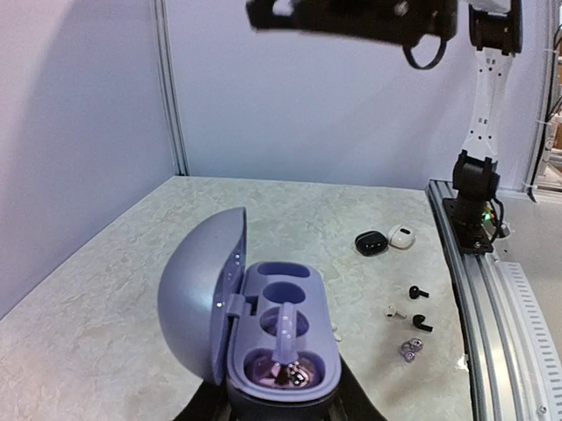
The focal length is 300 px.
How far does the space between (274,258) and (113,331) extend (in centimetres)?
27.9

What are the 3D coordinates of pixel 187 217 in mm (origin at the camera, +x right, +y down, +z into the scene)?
(-198, 26, 632)

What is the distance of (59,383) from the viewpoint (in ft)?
0.866

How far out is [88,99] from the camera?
54.4 cm

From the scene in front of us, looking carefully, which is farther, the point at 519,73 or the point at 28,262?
the point at 519,73

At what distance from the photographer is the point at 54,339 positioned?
0.326 metres

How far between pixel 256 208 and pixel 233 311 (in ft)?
1.888

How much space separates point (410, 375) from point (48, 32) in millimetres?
818

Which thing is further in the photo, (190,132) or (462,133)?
(190,132)

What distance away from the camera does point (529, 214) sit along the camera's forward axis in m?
0.531

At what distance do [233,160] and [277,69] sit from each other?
0.980 ft

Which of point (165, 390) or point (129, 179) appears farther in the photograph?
point (129, 179)

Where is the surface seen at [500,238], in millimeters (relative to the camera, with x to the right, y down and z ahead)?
(431, 63, 470)

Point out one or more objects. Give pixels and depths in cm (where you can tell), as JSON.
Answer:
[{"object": "charging case", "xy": [281, 307]}, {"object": "purple earbud", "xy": [287, 367], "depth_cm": 5.9}]

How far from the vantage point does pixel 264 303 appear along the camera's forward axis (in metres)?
0.081

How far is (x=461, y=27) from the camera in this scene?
51.7cm

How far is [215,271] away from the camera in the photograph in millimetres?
68

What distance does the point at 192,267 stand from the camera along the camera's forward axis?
0.226 ft
